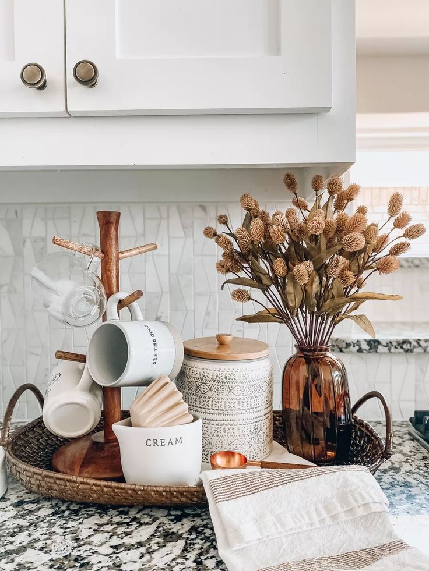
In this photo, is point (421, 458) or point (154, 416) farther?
point (421, 458)

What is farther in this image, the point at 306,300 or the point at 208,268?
the point at 208,268

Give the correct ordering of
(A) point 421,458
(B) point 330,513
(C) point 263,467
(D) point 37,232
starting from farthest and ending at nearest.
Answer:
(D) point 37,232 > (A) point 421,458 > (C) point 263,467 > (B) point 330,513

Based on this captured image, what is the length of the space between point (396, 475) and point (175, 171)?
80 centimetres

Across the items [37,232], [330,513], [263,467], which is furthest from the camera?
[37,232]

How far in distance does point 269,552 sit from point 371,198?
1.08m

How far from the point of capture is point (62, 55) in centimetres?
79

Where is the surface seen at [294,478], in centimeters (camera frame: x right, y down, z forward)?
(11, 28, 70)

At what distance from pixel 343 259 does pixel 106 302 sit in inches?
16.6

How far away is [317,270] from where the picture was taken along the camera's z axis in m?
0.84

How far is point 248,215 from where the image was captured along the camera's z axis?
0.89 metres

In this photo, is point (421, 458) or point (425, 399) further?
point (425, 399)

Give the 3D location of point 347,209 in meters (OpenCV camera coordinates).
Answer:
(0.35, -0.20, 1.29)

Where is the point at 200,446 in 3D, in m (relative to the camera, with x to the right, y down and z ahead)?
(-0.02, 0.26, 0.79)

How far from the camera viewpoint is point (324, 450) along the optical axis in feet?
2.91

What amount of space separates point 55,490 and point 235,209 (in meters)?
0.72

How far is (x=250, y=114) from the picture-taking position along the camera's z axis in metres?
0.80

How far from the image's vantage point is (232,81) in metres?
0.78

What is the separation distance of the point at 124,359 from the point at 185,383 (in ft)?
0.40

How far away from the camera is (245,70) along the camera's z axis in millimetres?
780

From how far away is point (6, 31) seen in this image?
0.80m

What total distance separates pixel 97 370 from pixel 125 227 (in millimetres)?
444

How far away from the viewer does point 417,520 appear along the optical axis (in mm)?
721
